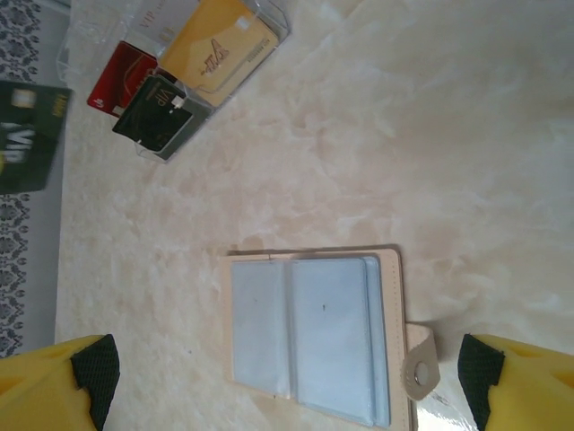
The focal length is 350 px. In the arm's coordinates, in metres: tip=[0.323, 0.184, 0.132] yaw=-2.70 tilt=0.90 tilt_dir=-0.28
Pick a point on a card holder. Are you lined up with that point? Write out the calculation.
Card holder: pixel (309, 337)
Going straight down, the gripper lands at: (449, 303)
Offset right in the image ≈ -0.089 m
Offset up in the image ≈ -0.030 m
Image right, in the arm's axes = (cos(yaw), sin(yaw)) = (cos(-2.70), sin(-2.70)) = (-0.904, -0.427)
Image up, in the arm's axes = (-sin(yaw), cos(yaw)) = (0.427, -0.904)
Move = offset right × image right + offset up × image up = -0.089 × (-0.904, -0.427) + (-0.030) × (0.427, -0.904) = (0.068, 0.065) m
Target = tip + move = (0.323, 0.184) + (0.068, 0.065) = (0.391, 0.249) m
Distance to move = √(0.068² + 0.065²) = 0.094 m
Lined up (within 0.02 m)? 0.094 ≥ 0.02, so no
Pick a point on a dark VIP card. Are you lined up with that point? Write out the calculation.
Dark VIP card: pixel (27, 135)
Going straight down, the gripper lands at: (449, 303)
Offset right in the image ≈ -0.200 m
Offset up in the image ≈ 0.101 m
Image right, in the arm's axes = (cos(yaw), sin(yaw)) = (cos(-2.70), sin(-2.70)) = (-0.904, -0.427)
Image up, in the arm's axes = (-sin(yaw), cos(yaw)) = (0.427, -0.904)
Move = offset right × image right + offset up × image up = -0.200 × (-0.904, -0.427) + 0.101 × (0.427, -0.904) = (0.224, -0.006) m
Target = tip + move = (0.323, 0.184) + (0.224, -0.006) = (0.547, 0.178) m
Distance to move = √(0.224² + (-0.006)²) = 0.224 m
Lined up (within 0.02 m)? 0.224 ≥ 0.02, so no
